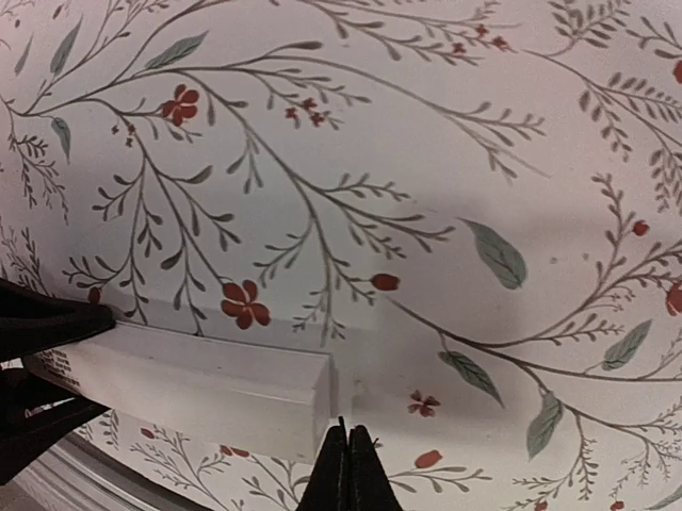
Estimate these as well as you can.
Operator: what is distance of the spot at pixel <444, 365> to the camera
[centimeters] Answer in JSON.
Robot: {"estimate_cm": 11}
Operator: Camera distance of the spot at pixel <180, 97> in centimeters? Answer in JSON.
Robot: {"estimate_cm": 11}
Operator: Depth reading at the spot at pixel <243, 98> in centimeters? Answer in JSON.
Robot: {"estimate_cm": 11}
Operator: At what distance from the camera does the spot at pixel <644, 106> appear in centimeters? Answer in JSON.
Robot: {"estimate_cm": 8}
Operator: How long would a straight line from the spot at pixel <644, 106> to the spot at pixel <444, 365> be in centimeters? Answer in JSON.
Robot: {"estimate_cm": 11}
